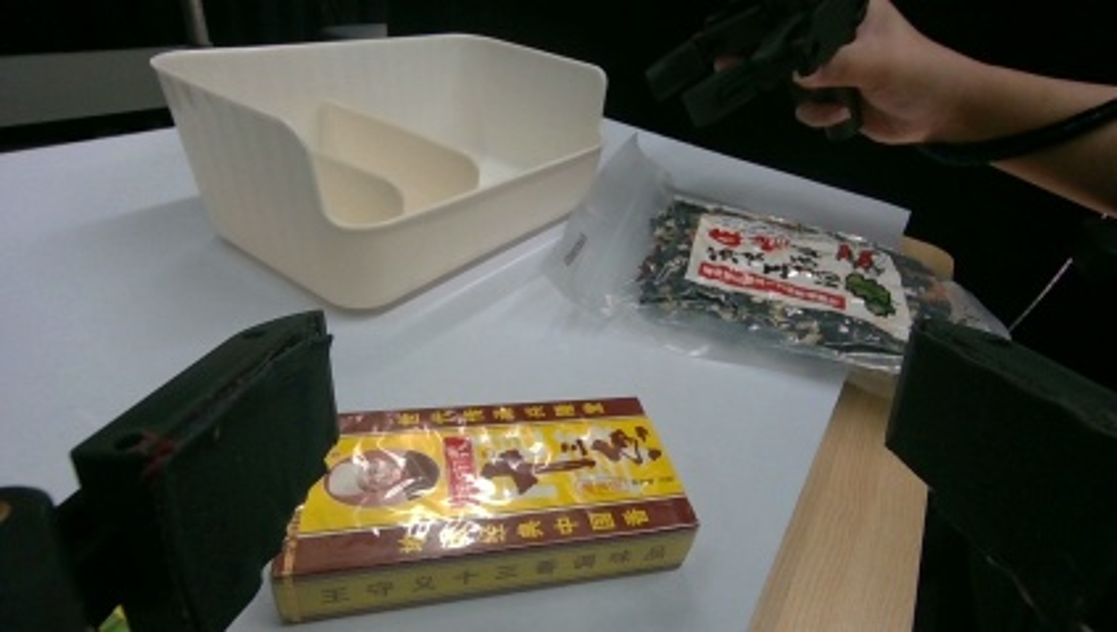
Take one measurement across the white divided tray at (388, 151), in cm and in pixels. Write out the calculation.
Real size ≈ 22.6 cm
Edges: (198, 183), (597, 159)
Size in pixels = √((597 − 198)² + (183 − 159)²) = 400 px
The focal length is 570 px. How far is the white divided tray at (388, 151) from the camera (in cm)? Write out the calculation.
Depth = focal length × real size ÷ size in pixels = 570 × 22.6 ÷ 400 = 32.2 cm
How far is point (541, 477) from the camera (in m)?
0.179
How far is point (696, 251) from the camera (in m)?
0.331
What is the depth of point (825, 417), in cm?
25.9
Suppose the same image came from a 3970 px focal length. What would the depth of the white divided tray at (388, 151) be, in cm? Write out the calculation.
Depth = focal length × real size ÷ size in pixels = 3970 × 22.6 ÷ 400 = 224.3 cm
